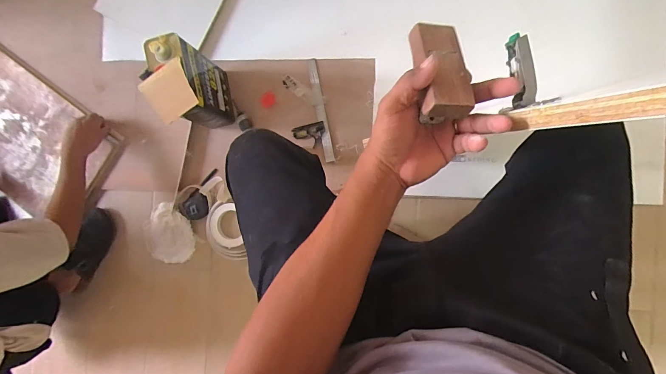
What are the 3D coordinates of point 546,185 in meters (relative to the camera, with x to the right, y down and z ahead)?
(0.266, -0.001, 0.414)

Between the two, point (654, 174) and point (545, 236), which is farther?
point (654, 174)

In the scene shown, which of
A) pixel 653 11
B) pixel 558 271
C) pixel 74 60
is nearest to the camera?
pixel 558 271

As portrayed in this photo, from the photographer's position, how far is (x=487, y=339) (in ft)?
1.05

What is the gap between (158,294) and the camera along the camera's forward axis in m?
1.17

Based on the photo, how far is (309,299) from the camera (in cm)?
29.7

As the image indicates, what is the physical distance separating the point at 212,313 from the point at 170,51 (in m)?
0.81

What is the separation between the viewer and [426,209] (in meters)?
0.95

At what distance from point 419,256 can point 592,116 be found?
0.24 metres

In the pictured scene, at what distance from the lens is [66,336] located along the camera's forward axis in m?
1.00

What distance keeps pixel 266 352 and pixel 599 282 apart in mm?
356

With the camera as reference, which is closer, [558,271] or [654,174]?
[558,271]

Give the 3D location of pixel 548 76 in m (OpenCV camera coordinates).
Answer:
(0.629, -0.325, 0.971)

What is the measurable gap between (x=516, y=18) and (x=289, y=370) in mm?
1067

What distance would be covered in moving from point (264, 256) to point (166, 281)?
91.1 centimetres

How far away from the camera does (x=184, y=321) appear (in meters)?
1.16

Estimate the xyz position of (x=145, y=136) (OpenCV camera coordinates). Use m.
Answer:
(-0.580, -0.157, 1.028)

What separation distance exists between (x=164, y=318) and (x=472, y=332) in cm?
115.1

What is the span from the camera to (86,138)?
968 millimetres

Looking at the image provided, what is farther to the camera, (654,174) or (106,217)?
(106,217)

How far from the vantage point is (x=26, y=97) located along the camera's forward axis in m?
1.05

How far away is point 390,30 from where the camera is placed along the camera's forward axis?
94.2 cm

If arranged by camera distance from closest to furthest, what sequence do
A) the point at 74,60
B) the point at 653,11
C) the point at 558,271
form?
the point at 558,271
the point at 653,11
the point at 74,60
